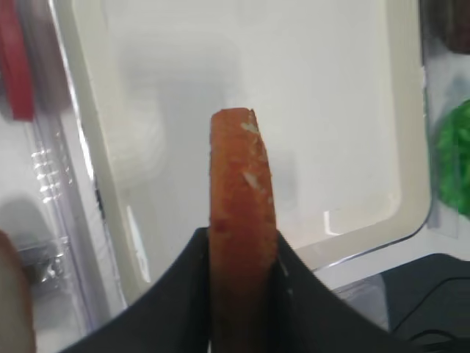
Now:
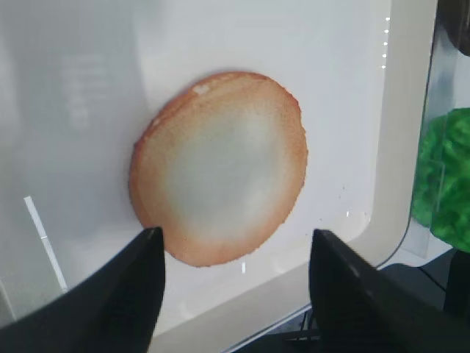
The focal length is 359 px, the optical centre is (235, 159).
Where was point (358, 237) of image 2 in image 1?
[390, 217]
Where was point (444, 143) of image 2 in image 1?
[459, 132]
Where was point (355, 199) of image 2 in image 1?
[381, 181]
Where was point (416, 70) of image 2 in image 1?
[411, 69]
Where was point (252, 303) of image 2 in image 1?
hidden
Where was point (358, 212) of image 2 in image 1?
[386, 193]
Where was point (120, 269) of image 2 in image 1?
on the gripper
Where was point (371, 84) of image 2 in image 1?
[378, 84]
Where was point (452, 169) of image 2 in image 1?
out of view
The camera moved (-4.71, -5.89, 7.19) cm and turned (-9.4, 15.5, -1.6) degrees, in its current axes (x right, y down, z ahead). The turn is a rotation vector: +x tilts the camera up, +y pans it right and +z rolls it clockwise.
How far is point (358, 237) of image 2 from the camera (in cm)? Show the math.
Match in image 1: (390, 217)
Lens distortion: small
Without the rotation = (390, 217) rotated by (9.4, -15.5, 1.6) degrees = (282, 158)
Shift in y = 158 - 237 = -79 px
Pixels from centre = 158 - 159 = -1 px
Depth = (focal length * move down - pixels from centre * move ahead) / shift = (359 * (-5.89) - (-1) * 7.19) / (-79) = (-2114.51 - (-7.19)) / (-79) = -2107.32 / (-79) = 26.7 cm
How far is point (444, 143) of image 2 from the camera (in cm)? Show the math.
Match in image 1: (459, 132)
Lens distortion: small
Without the rotation = (459, 132) rotated by (9.4, -15.5, 1.6) degrees = (346, 82)
Shift in x = 346 - 444 = -98 px
Pixels from centre = 346 - 235 = 111 px
Depth = (focal length * move right - pixels from centre * move ahead) / shift = (359 * (-4.71) - 111 * 7.19) / (-98) = (-1690.89 - 798.09) / (-98) = -2488.98 / (-98) = 25.4 cm
